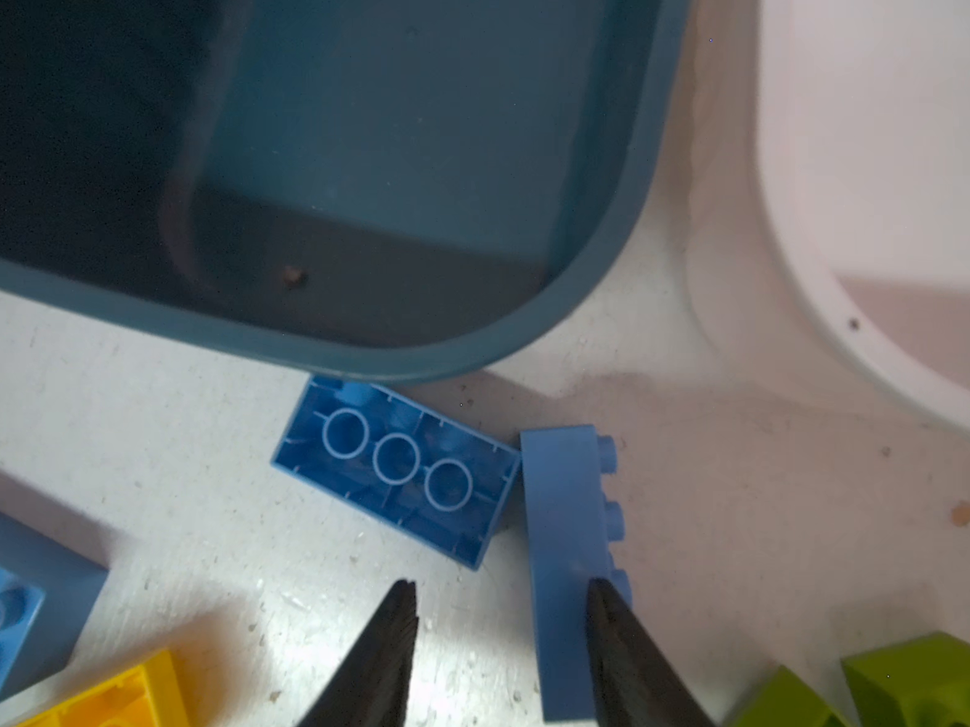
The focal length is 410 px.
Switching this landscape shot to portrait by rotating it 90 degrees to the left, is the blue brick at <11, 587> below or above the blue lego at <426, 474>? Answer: Below
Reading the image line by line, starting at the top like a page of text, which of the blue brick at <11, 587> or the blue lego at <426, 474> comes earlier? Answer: The blue lego
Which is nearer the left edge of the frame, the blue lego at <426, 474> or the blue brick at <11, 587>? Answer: The blue brick
